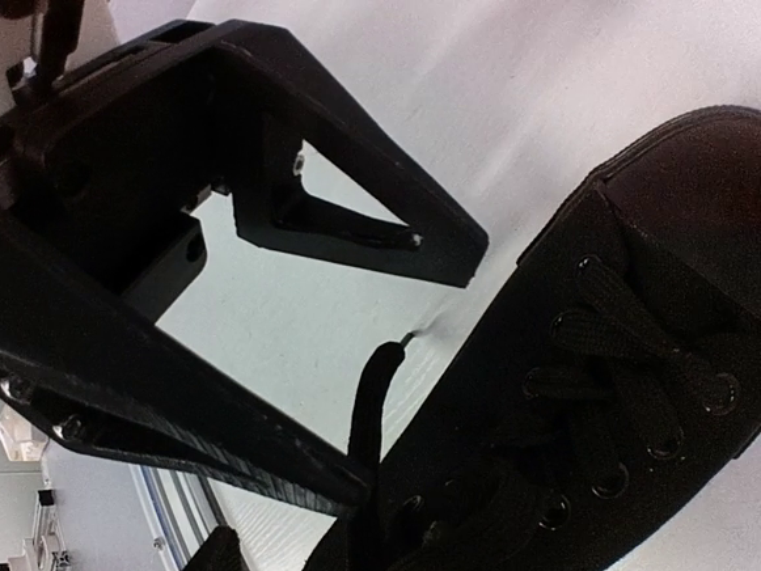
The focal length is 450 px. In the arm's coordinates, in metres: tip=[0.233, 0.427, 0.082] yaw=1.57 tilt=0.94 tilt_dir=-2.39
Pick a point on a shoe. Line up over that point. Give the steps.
Shoe: pixel (599, 393)
Where the gripper would land: (408, 516)
Error right in the image: about 0.048 m
Error up in the image: about 0.032 m
Image right, in the arm's axes = (cos(yaw), sin(yaw)) = (cos(1.57), sin(1.57)) = (0.001, 1.000)
Image up, in the arm's axes = (-sin(yaw), cos(yaw)) = (-1.000, 0.001)
Move = error right * image right + error up * image up = 0.048 * (0.001, 1.000) + 0.032 * (-1.000, 0.001) = (-0.032, 0.048) m
Goal = tip + move = (0.233, 0.427) + (-0.032, 0.048) = (0.201, 0.475) m
Distance to move = sqrt((-0.032)^2 + 0.048^2) = 0.058 m
Lined up before moving (within 0.02 m)? 0.058 >= 0.02, so no
